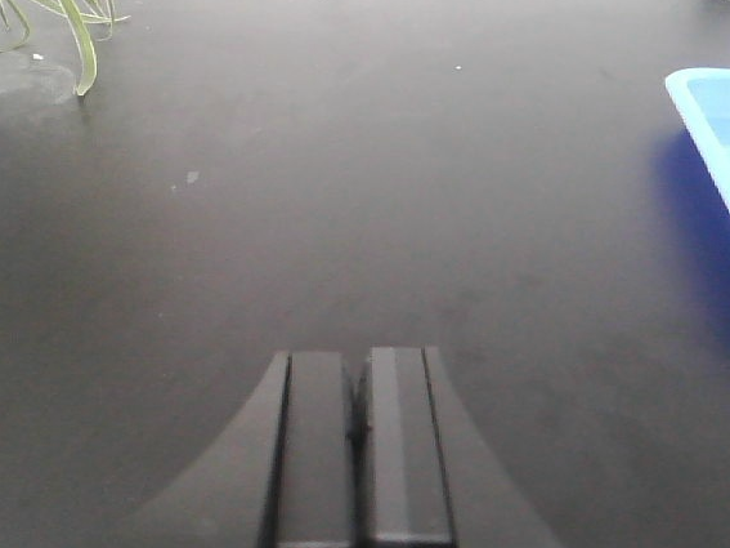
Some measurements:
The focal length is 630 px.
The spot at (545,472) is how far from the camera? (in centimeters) around 25.3 cm
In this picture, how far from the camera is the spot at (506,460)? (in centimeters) around 25.5 cm
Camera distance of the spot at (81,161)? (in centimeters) around 44.4 cm
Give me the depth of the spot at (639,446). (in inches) around 10.3 in
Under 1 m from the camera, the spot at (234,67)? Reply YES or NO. YES
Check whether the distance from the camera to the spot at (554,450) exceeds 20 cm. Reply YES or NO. YES
